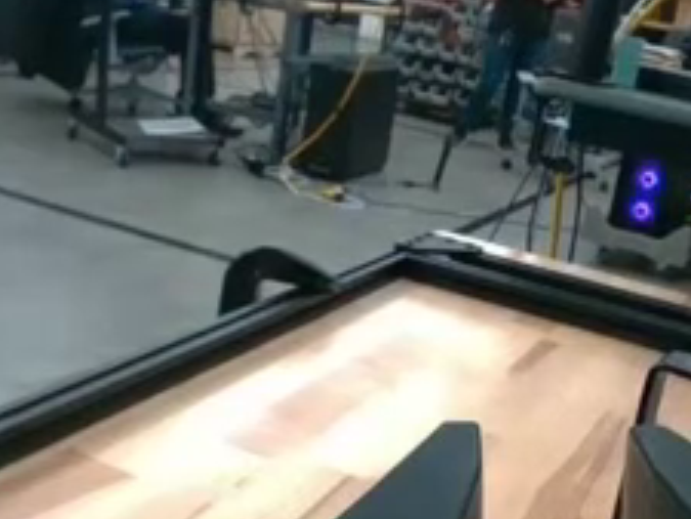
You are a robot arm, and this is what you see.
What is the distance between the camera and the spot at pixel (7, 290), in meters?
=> 2.814
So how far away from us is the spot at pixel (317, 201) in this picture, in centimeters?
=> 401.4
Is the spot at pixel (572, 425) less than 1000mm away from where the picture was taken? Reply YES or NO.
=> YES
